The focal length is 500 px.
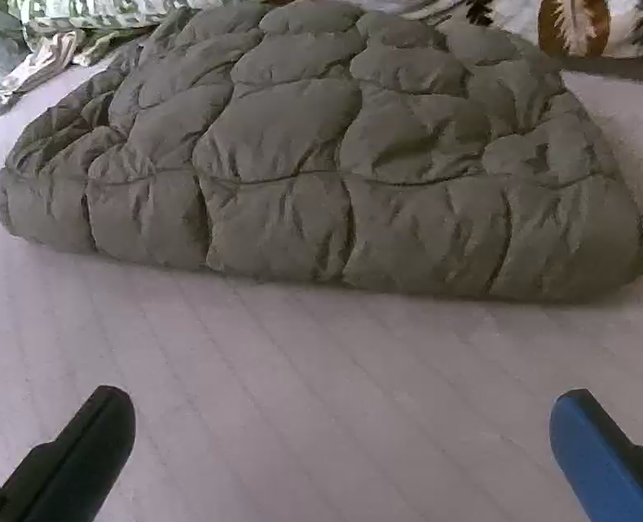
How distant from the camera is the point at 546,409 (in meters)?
0.27

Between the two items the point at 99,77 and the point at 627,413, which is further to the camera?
the point at 99,77

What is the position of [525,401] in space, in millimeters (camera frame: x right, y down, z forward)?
(122, 86, 277)

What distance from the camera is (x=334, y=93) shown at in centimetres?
34.6

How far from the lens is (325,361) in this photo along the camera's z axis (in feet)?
1.02

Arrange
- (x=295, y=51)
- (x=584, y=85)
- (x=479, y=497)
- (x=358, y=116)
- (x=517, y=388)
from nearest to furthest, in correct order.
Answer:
(x=479, y=497) < (x=517, y=388) < (x=358, y=116) < (x=295, y=51) < (x=584, y=85)

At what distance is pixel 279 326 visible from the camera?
13.18 inches

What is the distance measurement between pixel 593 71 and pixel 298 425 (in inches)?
26.33

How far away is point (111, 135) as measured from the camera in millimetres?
382

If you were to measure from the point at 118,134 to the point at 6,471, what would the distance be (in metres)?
0.28

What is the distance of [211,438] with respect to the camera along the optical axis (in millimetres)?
276

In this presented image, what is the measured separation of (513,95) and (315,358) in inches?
10.71

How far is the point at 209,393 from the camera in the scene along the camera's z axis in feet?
0.98

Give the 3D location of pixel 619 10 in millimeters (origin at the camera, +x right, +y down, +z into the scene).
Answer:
(423, -352, 552)

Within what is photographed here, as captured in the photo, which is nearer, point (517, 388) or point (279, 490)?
point (279, 490)

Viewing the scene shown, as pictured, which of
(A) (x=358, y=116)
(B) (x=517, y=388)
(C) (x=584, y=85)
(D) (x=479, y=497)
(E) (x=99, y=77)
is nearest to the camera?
(D) (x=479, y=497)

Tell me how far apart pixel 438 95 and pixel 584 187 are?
0.13 meters

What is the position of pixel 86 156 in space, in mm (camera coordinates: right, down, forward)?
(-188, -81, 362)

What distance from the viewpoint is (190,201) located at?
32.4 centimetres

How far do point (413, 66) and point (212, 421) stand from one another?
304 millimetres

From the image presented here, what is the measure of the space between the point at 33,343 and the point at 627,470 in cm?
37.4

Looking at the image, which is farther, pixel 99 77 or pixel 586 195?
pixel 99 77

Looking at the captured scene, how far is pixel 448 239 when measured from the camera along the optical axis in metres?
0.30
